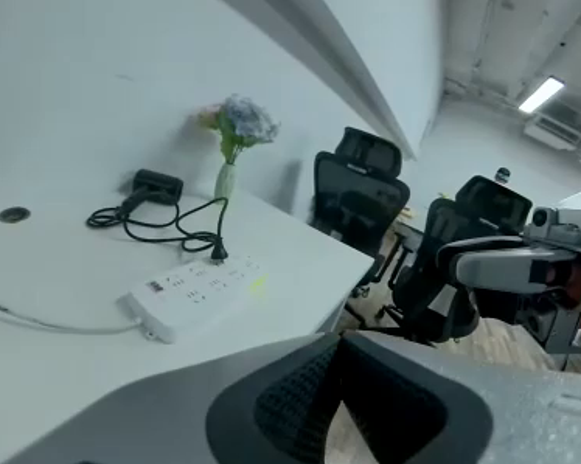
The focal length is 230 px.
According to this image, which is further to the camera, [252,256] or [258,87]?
[258,87]

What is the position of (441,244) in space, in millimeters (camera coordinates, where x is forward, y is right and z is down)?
(961, 709, 72)

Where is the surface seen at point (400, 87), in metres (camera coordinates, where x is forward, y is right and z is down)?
(1.548, 0.849, -1.183)

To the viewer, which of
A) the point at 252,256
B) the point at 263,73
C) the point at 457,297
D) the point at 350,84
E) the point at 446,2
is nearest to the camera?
the point at 252,256

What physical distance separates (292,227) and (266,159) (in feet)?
1.43

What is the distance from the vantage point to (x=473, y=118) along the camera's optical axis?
362.3cm

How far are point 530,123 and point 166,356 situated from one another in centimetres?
577.7

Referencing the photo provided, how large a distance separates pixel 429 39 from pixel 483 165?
10.789 feet

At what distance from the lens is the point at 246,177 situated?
3.240 ft

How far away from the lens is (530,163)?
306.9 cm

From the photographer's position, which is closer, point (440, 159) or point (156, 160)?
point (156, 160)

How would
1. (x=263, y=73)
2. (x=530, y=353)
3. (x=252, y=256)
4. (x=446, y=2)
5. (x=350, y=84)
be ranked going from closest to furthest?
1. (x=252, y=256)
2. (x=263, y=73)
3. (x=350, y=84)
4. (x=530, y=353)
5. (x=446, y=2)

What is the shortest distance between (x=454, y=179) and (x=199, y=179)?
4903 mm

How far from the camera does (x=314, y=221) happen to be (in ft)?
4.56

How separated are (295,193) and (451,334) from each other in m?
1.16

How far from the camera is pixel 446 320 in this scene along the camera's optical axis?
96.9 cm

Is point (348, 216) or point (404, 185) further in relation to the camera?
point (348, 216)

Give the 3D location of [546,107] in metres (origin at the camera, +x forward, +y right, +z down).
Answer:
(2.338, 4.585, -2.267)

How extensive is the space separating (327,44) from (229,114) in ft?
2.41

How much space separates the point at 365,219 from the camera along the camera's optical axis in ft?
3.81

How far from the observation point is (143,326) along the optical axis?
283 millimetres

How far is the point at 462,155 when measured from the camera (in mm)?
3830

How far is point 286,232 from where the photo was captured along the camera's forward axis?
2.303ft
